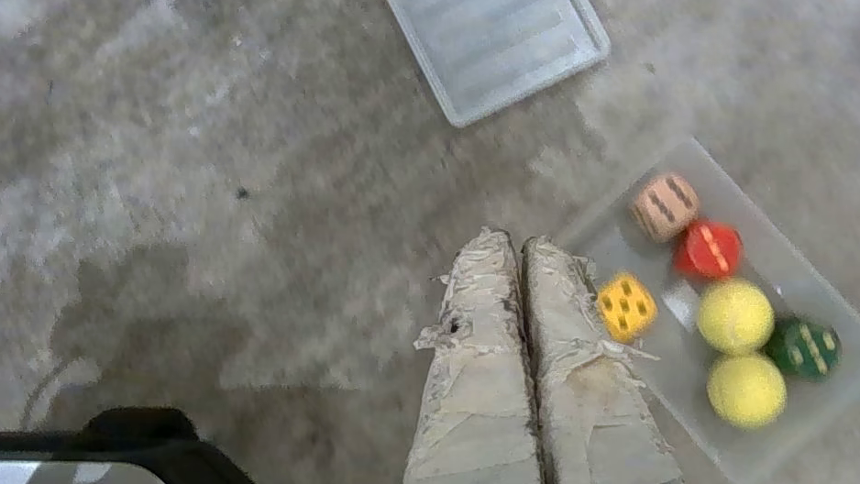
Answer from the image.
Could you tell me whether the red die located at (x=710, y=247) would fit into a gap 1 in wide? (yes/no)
No.

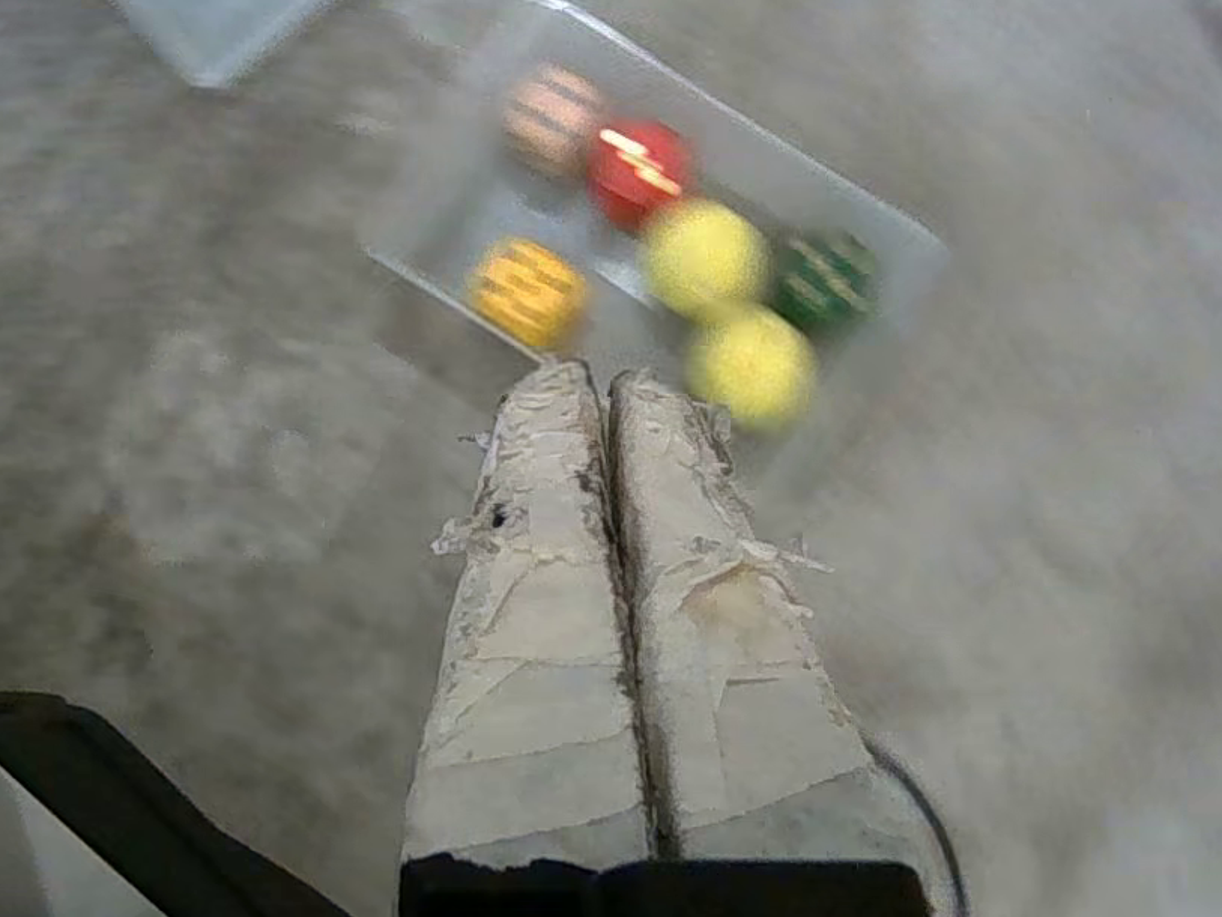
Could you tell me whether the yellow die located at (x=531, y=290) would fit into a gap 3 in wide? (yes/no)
Yes.

